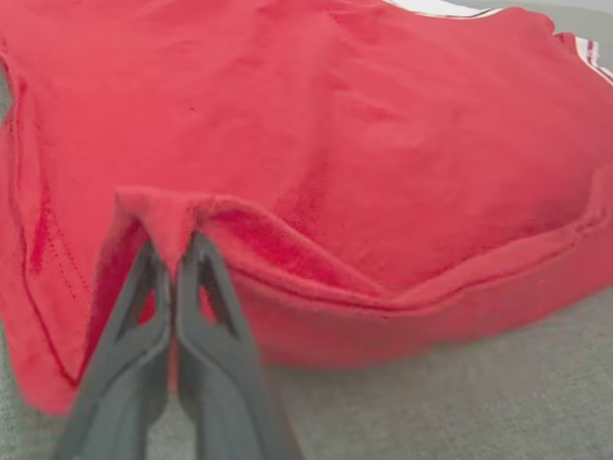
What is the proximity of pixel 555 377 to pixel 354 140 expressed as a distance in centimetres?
12.5

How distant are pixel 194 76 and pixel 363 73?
0.100m

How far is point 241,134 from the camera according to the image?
0.814 ft

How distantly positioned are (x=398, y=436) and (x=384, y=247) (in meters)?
0.079

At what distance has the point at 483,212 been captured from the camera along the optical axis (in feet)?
0.919

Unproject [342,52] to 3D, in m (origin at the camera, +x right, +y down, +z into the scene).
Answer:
(0.020, -0.103, 0.342)

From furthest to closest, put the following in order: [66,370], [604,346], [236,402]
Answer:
1. [604,346]
2. [66,370]
3. [236,402]

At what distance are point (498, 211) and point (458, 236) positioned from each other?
3.4cm

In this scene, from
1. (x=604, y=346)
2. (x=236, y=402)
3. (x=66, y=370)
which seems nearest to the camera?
(x=236, y=402)

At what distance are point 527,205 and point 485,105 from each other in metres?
0.087

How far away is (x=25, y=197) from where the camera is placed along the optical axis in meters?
0.180

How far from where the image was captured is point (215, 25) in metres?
0.325

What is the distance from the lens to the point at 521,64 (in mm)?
423

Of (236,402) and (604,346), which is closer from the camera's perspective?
(236,402)

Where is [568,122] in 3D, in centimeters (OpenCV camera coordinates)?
(15.0, -6.3, 37.4)

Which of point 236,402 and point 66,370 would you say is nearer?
point 236,402

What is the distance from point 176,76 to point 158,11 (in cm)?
6.7

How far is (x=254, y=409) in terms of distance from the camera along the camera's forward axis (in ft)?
0.231

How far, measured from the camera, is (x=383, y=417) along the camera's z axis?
0.187 m

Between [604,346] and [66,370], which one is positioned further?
[604,346]

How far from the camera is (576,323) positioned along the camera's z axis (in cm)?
25.5

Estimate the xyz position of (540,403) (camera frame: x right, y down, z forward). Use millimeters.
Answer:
(79, 61, 217)

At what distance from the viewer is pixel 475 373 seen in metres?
0.215
